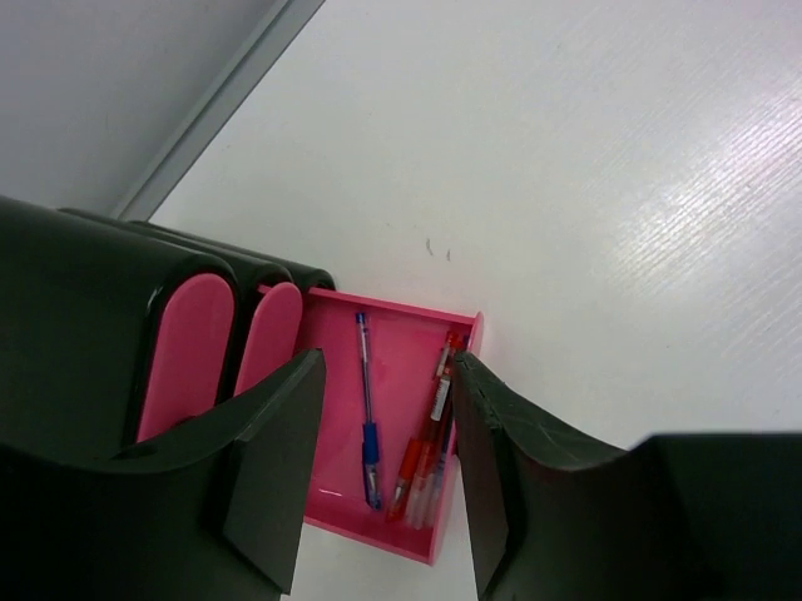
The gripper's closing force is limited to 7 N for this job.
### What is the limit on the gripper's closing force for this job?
7 N

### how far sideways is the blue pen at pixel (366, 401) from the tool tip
left: 0.9 inches

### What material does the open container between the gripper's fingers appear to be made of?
Apparently plastic or coated cardboard

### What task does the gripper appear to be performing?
The gripper appears to be reaching into a container to pick up or put down a pen.

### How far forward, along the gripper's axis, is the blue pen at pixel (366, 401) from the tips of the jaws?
3.9 inches

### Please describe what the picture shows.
Two dark gripper fingers are positioned over an open pink box holding several pens on a pale surface, with dark objects bearing pink panels to the left.

